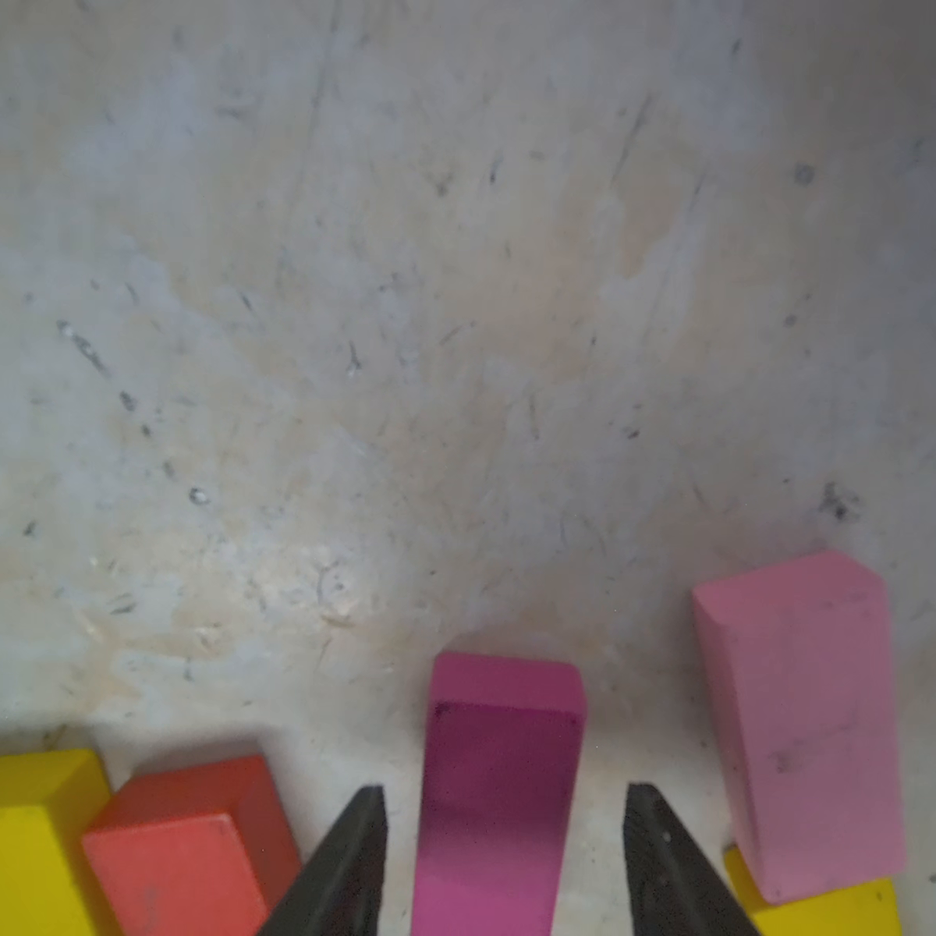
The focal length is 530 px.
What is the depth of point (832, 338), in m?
0.09
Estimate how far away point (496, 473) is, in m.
0.09
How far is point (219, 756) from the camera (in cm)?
10.7
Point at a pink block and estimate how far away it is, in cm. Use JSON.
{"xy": [792, 625], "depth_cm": 8.7}
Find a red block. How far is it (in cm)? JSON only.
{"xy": [189, 846], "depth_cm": 9.7}
